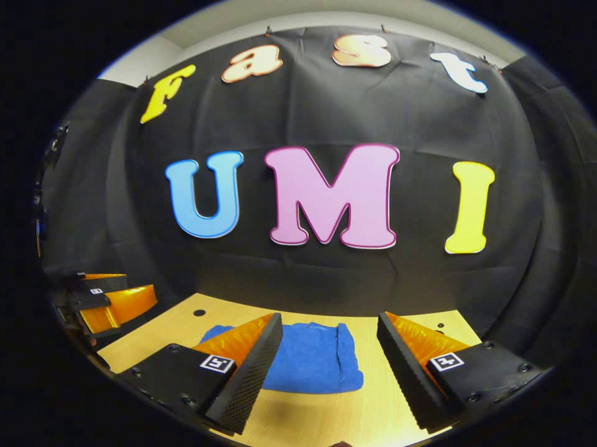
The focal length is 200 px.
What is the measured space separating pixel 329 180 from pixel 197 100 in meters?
0.601

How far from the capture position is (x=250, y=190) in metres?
0.561

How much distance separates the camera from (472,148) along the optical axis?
0.362 metres

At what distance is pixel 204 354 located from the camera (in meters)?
0.071

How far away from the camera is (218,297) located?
0.746 metres

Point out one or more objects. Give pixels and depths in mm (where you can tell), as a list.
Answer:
- counter [324,423]
- garment [313,360]: 398 mm

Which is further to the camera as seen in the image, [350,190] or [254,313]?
[254,313]

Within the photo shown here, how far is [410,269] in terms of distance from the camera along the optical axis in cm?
49.2

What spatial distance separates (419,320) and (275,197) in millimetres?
658

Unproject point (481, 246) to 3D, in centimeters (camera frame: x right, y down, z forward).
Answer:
(54.9, 7.8, 41.3)

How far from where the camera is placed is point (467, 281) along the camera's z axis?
45.3 centimetres

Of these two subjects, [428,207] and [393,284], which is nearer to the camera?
[428,207]

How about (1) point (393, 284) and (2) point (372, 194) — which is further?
(1) point (393, 284)

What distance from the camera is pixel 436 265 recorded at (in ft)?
1.532

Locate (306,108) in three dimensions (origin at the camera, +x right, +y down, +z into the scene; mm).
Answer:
(9, -354, 457)

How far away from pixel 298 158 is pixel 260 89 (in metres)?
0.305

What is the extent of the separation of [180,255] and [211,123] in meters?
0.575

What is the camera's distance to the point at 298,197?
20.41 inches
